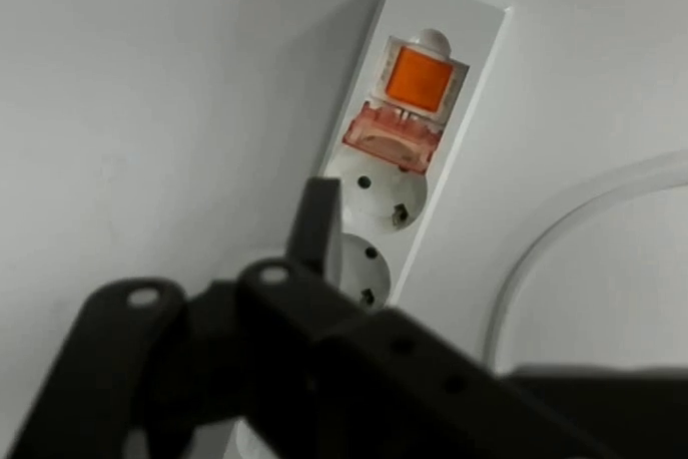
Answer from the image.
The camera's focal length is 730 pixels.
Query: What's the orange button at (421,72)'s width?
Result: It's about 2.3 centimetres across.
